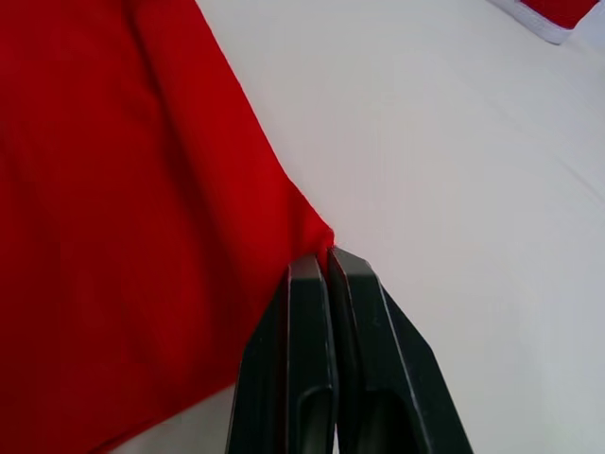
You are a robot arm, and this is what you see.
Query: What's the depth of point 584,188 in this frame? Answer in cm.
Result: Close to 24.0 centimeters.
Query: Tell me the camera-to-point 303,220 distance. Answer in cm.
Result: Maybe 10.4 centimeters.
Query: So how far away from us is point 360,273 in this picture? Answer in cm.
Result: 7.4 centimeters, roughly.
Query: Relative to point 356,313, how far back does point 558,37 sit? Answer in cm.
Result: Approximately 35.7 centimeters.
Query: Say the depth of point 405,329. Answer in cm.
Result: 6.4 centimeters from the camera.
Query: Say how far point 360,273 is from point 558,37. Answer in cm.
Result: Approximately 50.2 centimeters.
